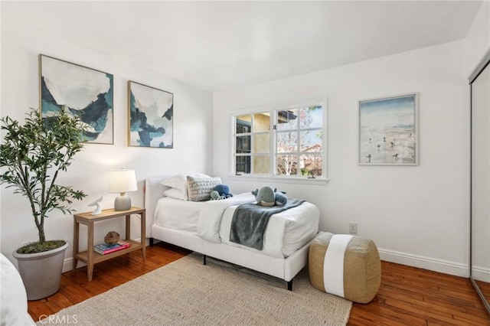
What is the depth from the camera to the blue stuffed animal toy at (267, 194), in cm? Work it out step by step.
Edge pixels: (251, 193), (286, 193)
Actual size parallel to the image plane: about 38.0 cm
Size in the image = 286 - 251 = 35 px
Focal length: about 240 px
Depth = focal length * actual size / size in the image = 240 * 38.0 / 35 = 260.6 cm
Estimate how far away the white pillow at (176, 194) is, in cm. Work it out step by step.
Edge pixels: (163, 191), (187, 197)
Actual size parallel to the image plane: about 32.7 cm
Size in the image = sqrt((187 - 163)^2 + (197 - 191)^2) = 25 px
Depth = focal length * actual size / size in the image = 240 * 32.7 / 25 = 313.9 cm
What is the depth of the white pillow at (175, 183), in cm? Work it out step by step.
Edge pixels: (161, 181), (186, 190)
Actual size parallel to the image plane: about 36.3 cm
Size in the image = sqrt((186 - 161)^2 + (190 - 181)^2) = 27 px
Depth = focal length * actual size / size in the image = 240 * 36.3 / 27 = 322.7 cm
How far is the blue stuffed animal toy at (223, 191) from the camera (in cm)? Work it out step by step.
Edge pixels: (217, 184), (229, 197)
Actual size parallel to the image plane: about 23.3 cm
Size in the image = sqrt((229 - 217)^2 + (197 - 184)^2) = 18 px
Depth = focal length * actual size / size in the image = 240 * 23.3 / 18 = 310.7 cm
